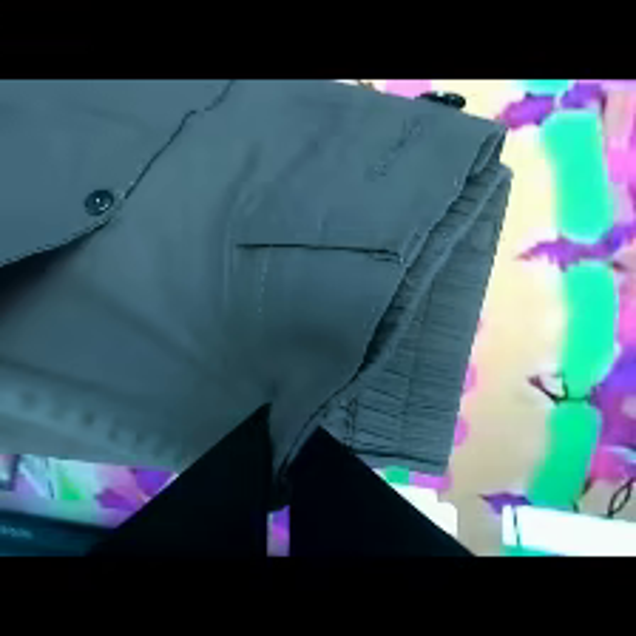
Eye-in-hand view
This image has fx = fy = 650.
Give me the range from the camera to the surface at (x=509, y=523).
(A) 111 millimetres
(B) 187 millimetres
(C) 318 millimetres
C
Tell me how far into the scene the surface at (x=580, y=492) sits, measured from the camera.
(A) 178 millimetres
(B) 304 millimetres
B
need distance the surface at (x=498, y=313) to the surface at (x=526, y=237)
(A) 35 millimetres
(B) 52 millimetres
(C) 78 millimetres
A
